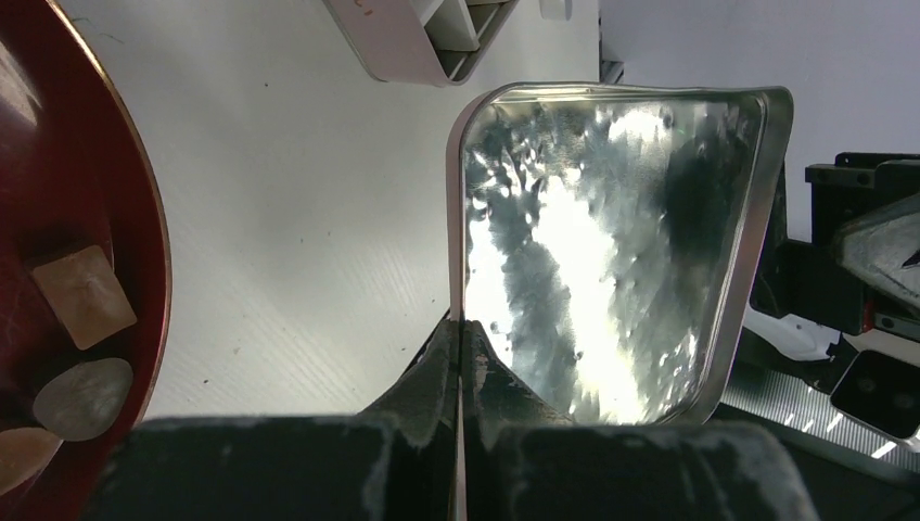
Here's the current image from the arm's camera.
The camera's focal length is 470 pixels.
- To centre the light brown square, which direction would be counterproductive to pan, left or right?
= right
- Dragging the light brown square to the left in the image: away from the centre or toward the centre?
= away from the centre
